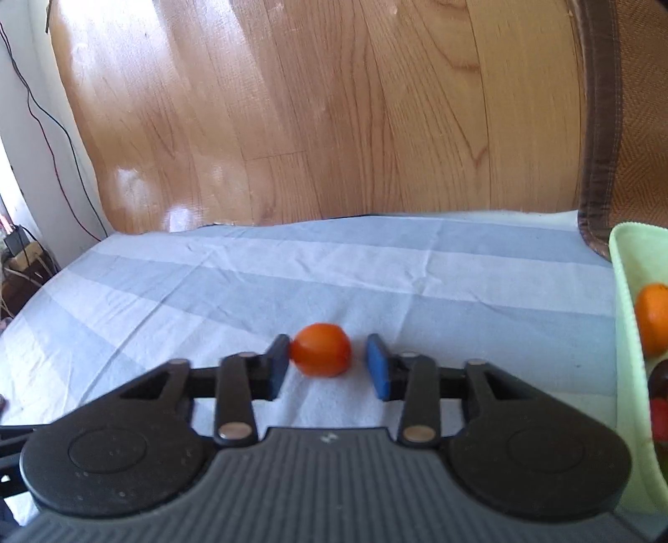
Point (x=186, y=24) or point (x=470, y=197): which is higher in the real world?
point (x=186, y=24)

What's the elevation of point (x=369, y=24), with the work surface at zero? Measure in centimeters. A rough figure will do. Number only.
19

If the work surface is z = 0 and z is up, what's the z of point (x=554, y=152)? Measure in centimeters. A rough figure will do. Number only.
7

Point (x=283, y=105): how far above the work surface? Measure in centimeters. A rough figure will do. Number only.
13

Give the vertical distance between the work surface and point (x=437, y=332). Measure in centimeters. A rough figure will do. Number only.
0

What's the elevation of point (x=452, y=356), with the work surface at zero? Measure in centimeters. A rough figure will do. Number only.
0

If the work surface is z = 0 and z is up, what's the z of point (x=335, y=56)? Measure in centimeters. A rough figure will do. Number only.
16

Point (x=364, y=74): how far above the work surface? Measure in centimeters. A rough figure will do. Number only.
14

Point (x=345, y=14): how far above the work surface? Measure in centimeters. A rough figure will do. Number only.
20

